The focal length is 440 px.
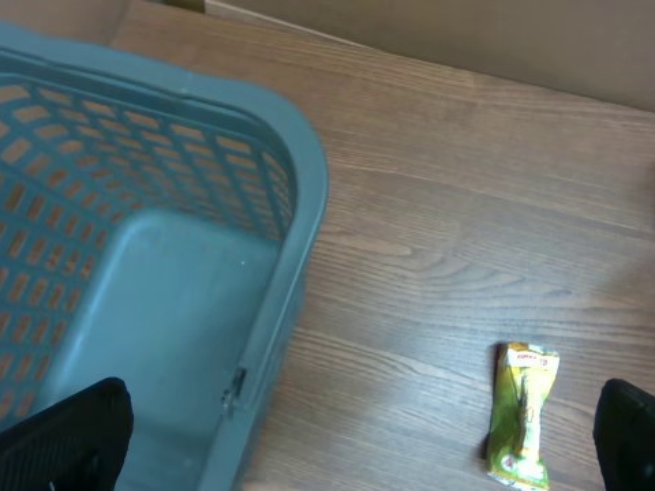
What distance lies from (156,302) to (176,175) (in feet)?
0.581

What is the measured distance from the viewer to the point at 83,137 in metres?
0.383

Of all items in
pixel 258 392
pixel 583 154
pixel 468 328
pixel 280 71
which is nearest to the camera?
pixel 258 392

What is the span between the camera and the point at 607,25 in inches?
17.98

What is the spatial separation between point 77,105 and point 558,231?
0.495m

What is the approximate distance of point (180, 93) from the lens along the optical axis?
10.74 inches

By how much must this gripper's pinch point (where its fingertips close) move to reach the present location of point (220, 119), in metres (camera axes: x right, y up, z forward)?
(-0.071, 0.112, 0.185)

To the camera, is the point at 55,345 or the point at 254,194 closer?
the point at 254,194

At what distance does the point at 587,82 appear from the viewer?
21.04 inches

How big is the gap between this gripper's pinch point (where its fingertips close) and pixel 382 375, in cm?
40.6

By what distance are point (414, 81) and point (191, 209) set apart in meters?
0.325

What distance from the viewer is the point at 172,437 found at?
47.5 cm

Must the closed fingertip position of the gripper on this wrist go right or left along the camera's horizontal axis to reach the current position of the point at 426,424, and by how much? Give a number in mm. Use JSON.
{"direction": "right", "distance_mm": 100}

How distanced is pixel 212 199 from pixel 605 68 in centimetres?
48.0

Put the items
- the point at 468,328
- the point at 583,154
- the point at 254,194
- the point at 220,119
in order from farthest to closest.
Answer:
the point at 583,154
the point at 468,328
the point at 254,194
the point at 220,119

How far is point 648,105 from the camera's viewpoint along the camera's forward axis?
53.0 centimetres

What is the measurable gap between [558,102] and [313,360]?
1.458 feet

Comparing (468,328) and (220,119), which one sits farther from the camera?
(468,328)

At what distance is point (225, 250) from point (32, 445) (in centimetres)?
45.9

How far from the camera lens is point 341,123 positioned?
22.36 inches

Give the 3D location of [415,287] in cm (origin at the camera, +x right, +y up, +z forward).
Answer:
(10.2, -4.8, 50.5)

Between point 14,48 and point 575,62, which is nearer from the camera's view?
point 14,48

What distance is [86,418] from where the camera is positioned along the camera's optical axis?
0.081 m

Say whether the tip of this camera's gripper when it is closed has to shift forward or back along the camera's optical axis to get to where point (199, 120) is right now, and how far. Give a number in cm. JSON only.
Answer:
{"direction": "forward", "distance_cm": 19.7}

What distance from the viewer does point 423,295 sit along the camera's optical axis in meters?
0.501

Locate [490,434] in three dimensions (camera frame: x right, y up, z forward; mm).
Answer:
(168, -195, 445)

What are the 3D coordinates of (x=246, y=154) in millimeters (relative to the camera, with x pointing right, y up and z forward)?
(-55, 61, 305)
